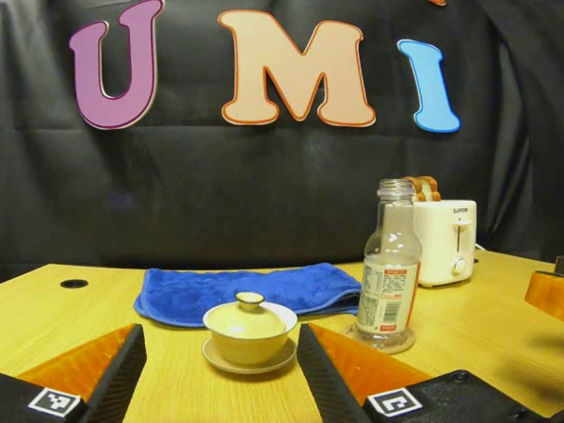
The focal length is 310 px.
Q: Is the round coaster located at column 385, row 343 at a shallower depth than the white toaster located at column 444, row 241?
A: Yes.
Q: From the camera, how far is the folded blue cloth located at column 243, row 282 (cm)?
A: ~43.7cm.
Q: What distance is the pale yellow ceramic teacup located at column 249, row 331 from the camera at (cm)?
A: ~23.3cm.
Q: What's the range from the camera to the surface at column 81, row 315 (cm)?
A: ~31.5cm.
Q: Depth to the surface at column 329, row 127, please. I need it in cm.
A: ~61.9cm.
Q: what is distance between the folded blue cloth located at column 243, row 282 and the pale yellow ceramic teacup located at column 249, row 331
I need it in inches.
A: ~8.1in.
